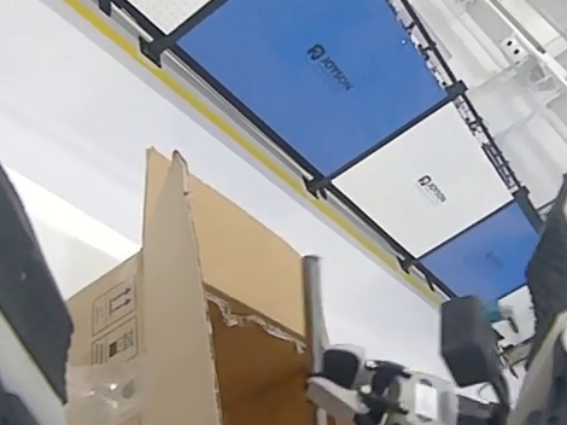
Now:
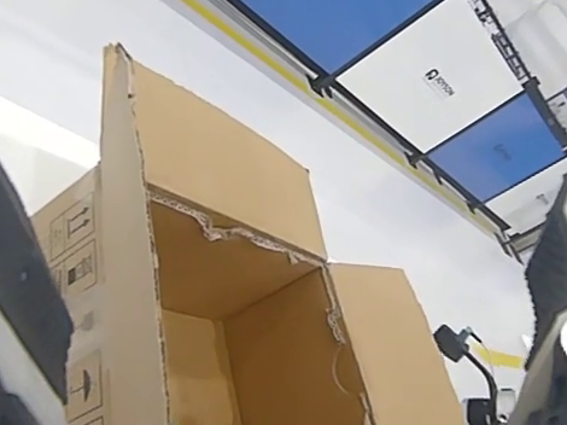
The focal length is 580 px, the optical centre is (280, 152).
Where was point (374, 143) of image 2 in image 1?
[367, 246]
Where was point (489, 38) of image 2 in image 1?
[479, 146]
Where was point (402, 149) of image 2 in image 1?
[395, 253]
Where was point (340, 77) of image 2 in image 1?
[335, 180]
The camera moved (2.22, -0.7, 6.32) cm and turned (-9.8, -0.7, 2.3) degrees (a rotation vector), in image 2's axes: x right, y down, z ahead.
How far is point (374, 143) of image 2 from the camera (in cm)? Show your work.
In image 1: (367, 246)
Lens distortion: small
With the camera's turn undone = (367, 246) rotated by (9.8, 0.7, -2.3) degrees = (375, 142)
Parallax in x = 375 − 374 = 1 px, too small to triangulate
Depth ≈ 392.2 cm
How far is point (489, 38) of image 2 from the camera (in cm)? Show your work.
In image 1: (479, 146)
Lens distortion: small
With the camera's turn undone = (479, 146) rotated by (9.8, 0.7, -2.3) degrees = (488, 37)
Parallax in x = 488 − 489 = -1 px, too small to triangulate
Depth ≈ 354.9 cm
